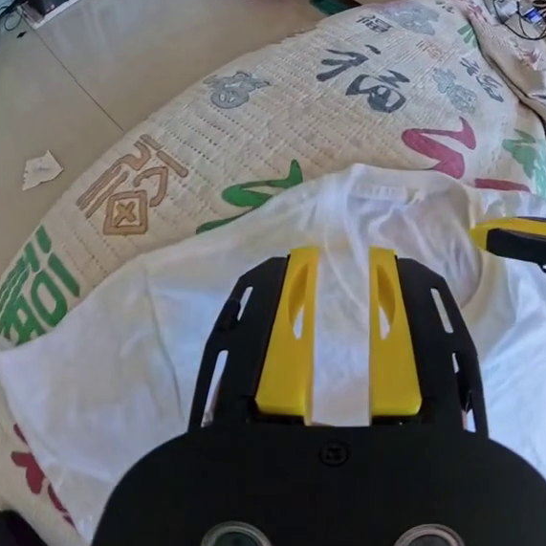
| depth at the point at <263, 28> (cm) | 66.5 |
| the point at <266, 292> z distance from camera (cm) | 9.7 |
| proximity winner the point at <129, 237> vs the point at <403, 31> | point at <129, 237> |
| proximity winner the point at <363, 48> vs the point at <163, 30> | point at <363, 48> |
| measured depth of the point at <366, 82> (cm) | 20.2 |
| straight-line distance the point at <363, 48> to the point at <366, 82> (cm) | 6.4 |
